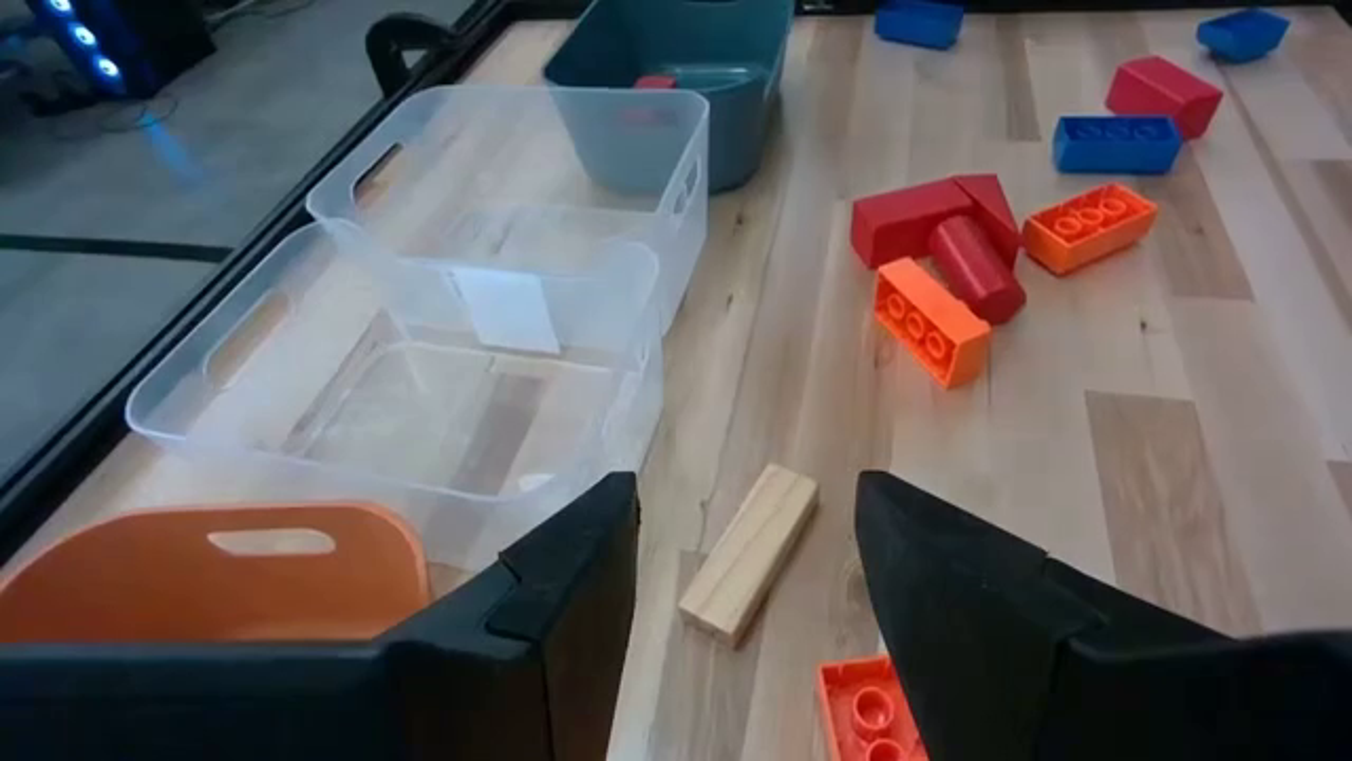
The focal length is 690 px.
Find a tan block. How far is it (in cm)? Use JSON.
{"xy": [748, 554], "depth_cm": 27.6}
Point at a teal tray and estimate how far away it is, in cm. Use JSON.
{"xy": [677, 62], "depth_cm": 58.9}
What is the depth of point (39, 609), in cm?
22.8
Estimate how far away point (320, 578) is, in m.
0.259
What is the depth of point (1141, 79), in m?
0.451
